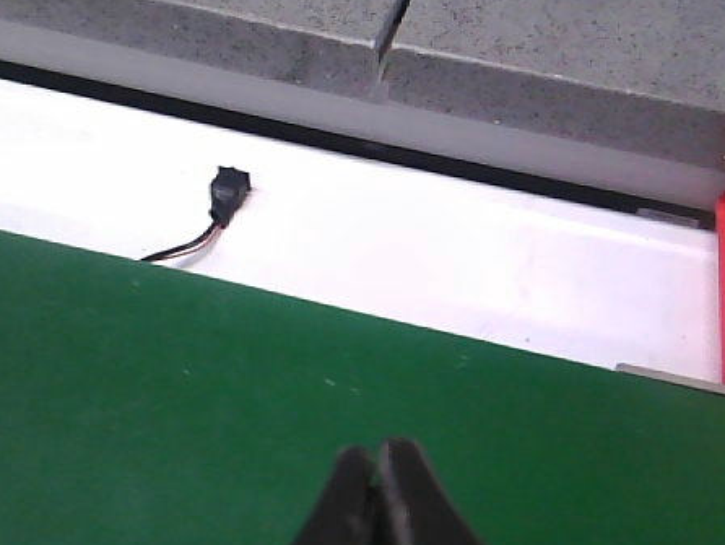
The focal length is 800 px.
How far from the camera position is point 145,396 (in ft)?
1.104

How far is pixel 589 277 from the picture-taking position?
18.88 inches

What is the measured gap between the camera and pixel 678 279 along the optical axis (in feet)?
1.579

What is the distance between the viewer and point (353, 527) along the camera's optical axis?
0.285ft

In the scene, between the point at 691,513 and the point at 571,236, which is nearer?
the point at 691,513

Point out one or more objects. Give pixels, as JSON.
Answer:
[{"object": "wire", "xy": [226, 194]}]

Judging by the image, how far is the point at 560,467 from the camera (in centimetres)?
32.4

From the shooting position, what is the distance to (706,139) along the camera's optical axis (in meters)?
0.448

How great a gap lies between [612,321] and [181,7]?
1.022 ft

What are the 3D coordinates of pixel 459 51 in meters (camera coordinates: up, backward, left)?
(0.126, -0.460, -0.055)

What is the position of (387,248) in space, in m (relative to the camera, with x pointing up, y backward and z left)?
(0.015, -0.489, -0.015)

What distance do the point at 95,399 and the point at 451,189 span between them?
0.275 meters

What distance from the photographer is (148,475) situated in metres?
0.314

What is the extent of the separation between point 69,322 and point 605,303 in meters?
0.293

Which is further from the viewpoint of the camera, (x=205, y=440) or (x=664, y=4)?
(x=664, y=4)

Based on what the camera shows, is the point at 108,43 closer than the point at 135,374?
No

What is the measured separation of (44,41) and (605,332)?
0.406 meters

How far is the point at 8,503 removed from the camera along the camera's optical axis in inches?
12.00
